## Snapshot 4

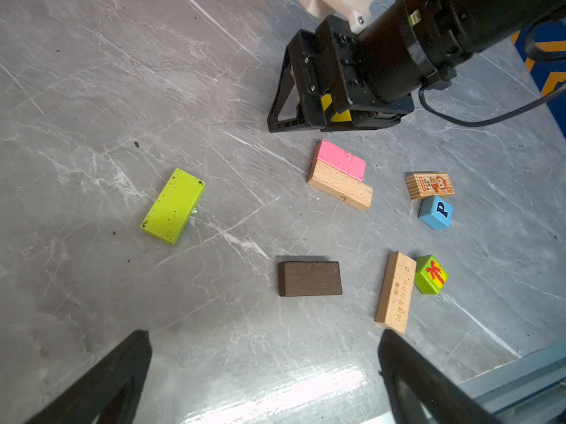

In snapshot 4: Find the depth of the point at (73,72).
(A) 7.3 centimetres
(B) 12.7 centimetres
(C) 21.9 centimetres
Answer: C
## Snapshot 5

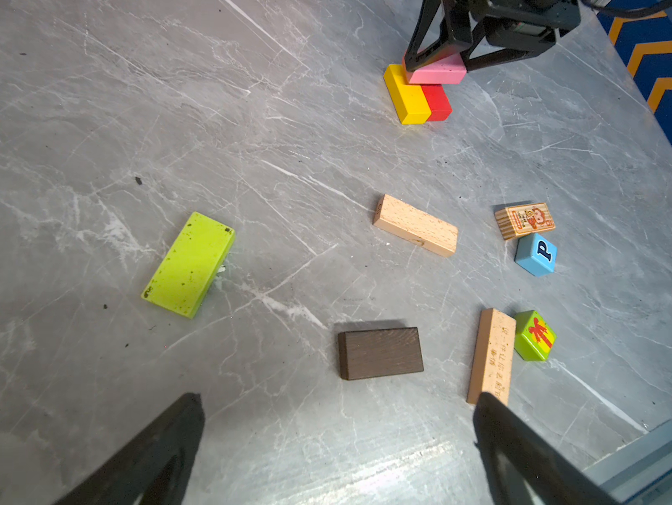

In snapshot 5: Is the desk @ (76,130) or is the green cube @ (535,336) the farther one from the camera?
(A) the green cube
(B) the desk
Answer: A
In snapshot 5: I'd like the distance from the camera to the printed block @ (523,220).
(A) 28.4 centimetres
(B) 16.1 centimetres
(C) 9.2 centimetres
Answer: A
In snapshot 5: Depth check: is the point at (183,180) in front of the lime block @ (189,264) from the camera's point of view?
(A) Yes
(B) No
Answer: B
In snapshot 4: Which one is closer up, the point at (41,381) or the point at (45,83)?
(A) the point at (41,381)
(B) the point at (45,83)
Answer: A
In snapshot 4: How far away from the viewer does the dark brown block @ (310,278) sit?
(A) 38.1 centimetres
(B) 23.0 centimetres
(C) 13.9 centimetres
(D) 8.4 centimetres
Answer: B
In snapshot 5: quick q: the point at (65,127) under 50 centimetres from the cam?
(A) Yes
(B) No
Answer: A
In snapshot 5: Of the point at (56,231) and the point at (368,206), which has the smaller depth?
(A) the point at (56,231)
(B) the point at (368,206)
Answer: A
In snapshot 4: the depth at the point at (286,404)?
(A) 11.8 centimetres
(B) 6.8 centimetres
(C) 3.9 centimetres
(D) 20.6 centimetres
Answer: D
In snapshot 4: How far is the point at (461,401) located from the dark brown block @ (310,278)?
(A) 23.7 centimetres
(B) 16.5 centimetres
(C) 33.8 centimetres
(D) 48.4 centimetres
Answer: B
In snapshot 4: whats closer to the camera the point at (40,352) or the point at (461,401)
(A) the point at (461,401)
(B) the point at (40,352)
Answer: A
